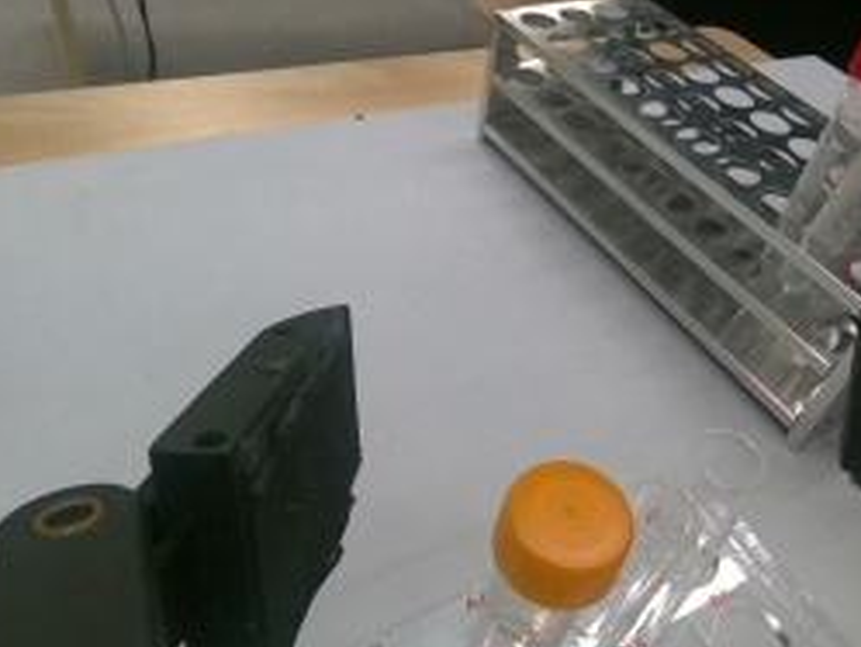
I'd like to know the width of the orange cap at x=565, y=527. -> About 2.0 centimeters, judging by the image.
